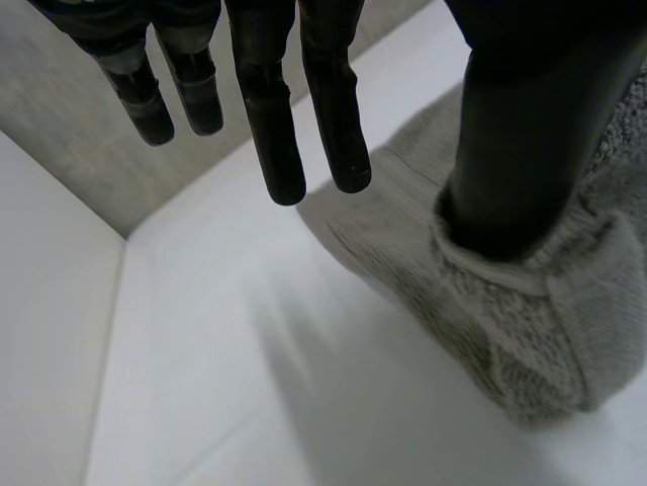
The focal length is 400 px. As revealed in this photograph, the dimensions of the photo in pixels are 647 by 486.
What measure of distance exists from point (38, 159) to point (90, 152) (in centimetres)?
7.3

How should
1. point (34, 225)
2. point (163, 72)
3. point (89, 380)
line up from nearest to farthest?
1. point (89, 380)
2. point (34, 225)
3. point (163, 72)

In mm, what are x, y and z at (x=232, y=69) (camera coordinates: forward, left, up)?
(643, 151, 288)

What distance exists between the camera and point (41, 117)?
58.6 cm

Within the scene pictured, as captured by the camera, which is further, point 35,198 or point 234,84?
point 234,84

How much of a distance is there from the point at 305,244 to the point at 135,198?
0.438 meters

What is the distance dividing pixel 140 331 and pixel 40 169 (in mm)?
341

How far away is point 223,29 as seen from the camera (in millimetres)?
614

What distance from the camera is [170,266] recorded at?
1.671 ft

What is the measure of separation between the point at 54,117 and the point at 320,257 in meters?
0.511

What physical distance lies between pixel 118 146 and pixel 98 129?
1.45 inches

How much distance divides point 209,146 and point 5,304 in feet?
1.303

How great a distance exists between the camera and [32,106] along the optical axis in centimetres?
57.6

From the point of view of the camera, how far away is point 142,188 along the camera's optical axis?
2.222 feet

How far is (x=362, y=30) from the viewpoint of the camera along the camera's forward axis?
68.9cm

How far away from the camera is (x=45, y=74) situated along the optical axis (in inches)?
22.27

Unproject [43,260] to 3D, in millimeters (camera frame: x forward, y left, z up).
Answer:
(469, 334, -17)

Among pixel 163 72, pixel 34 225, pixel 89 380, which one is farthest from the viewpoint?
pixel 163 72

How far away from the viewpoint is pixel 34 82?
1.854 feet

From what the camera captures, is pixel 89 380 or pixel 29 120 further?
pixel 29 120

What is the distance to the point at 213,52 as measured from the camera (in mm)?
625

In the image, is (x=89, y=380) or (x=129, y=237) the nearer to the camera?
(x=89, y=380)

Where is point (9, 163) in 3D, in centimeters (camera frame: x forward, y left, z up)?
(53.1, 42.5, 11.2)
